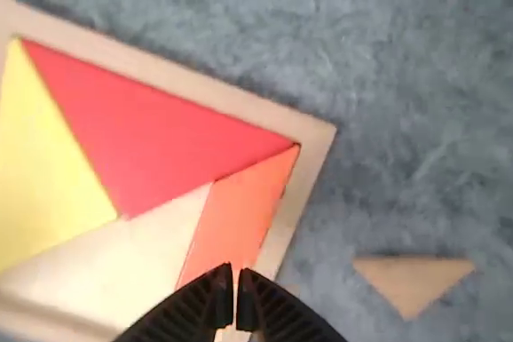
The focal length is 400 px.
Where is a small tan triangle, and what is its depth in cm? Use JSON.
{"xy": [413, 280], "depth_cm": 15.7}
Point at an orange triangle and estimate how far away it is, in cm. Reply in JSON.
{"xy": [240, 214], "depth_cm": 15.0}
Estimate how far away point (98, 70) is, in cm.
13.7
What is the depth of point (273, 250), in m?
0.153
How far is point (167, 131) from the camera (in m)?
0.142
